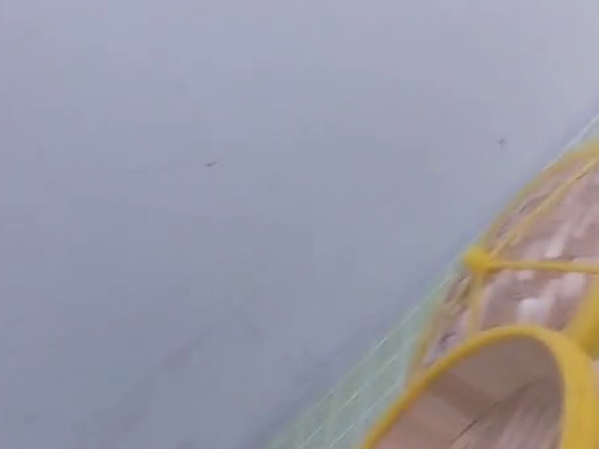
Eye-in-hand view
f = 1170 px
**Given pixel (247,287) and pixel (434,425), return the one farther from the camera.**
pixel (247,287)

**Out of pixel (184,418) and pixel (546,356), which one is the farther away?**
pixel (184,418)

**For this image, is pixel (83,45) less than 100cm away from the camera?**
yes

